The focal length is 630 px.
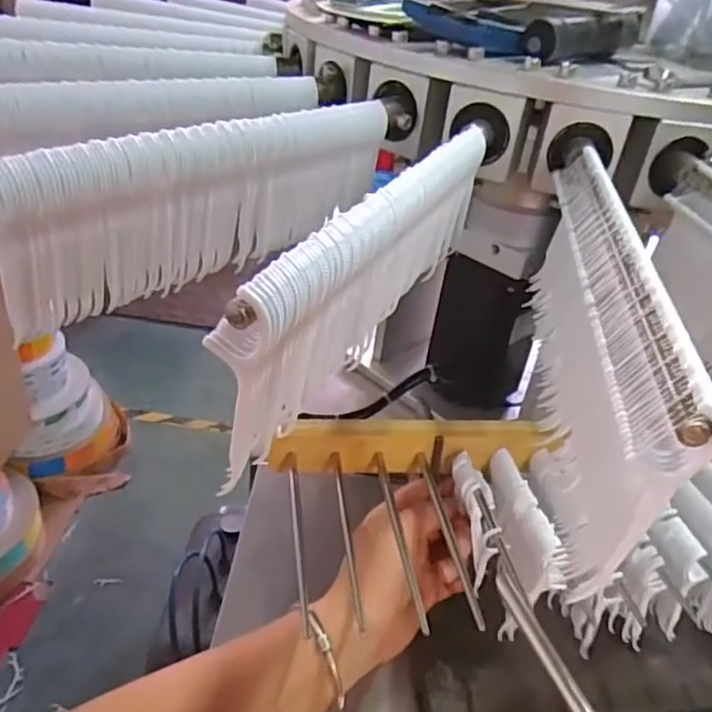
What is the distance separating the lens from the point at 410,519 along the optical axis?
37.9cm

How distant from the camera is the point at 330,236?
0.191 meters

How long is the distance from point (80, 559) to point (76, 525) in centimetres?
8.9

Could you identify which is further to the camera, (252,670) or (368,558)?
(368,558)

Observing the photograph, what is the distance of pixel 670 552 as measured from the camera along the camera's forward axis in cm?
36.6

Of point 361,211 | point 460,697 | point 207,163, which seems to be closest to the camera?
point 361,211

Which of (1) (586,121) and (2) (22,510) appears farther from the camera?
(2) (22,510)

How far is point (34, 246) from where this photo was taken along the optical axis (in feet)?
0.724

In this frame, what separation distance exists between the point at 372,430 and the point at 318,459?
39 mm

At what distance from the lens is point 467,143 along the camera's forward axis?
30.6cm

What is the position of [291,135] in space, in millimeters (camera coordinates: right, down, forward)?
(-30, -103, 294)

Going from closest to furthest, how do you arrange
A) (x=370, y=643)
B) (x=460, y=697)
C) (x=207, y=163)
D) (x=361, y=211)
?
(x=361, y=211)
(x=207, y=163)
(x=370, y=643)
(x=460, y=697)

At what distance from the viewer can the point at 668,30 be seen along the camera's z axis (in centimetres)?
44.7

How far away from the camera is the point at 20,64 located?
1.170 feet

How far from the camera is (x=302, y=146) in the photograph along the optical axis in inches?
11.90

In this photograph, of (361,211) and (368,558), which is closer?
(361,211)

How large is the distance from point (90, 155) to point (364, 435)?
0.791 ft

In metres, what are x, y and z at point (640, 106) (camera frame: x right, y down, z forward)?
(0.141, -0.124, 0.311)

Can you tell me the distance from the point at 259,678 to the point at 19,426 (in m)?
1.408

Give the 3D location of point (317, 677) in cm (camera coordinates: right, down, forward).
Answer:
(-2.1, 17.3, 33.9)

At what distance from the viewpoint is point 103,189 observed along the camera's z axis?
0.753 ft

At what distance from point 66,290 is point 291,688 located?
0.763ft

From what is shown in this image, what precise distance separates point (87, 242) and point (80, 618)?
57.90 inches
